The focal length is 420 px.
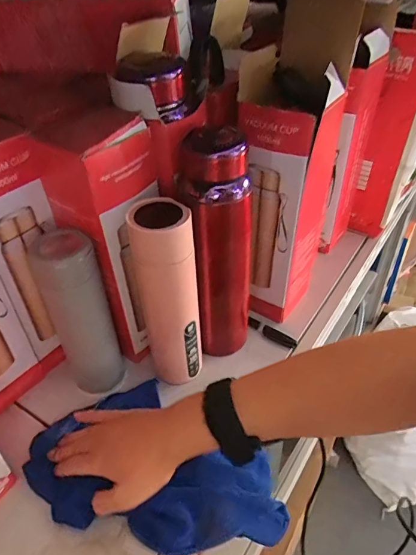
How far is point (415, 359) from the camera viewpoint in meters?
0.312

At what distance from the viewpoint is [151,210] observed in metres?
0.426

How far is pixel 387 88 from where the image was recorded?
0.588m

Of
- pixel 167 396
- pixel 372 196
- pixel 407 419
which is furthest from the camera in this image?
pixel 372 196

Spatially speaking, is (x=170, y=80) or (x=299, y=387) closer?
(x=299, y=387)

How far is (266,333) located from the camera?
59.9cm

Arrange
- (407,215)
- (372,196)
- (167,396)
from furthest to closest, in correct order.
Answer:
(407,215)
(372,196)
(167,396)

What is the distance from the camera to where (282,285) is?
1.900ft

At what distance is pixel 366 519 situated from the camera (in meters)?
1.262

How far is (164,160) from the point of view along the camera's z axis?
0.438 m

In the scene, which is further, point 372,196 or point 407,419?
point 372,196

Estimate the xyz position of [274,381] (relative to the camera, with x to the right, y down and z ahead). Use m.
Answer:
(0.057, 0.090, 0.362)

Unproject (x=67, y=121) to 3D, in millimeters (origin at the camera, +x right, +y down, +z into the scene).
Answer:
(-158, -175, 474)

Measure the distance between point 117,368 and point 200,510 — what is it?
20.1cm

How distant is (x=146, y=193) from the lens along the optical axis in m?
0.458

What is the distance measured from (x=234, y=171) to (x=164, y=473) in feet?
0.961

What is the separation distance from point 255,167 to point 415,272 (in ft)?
4.393

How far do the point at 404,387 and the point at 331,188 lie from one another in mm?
405

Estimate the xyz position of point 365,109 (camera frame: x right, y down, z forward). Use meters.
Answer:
(0.216, -0.231, 0.583)

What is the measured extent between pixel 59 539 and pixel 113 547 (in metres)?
0.056

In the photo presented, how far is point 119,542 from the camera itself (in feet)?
1.315

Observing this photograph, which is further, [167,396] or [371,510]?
[371,510]

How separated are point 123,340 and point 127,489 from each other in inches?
7.57
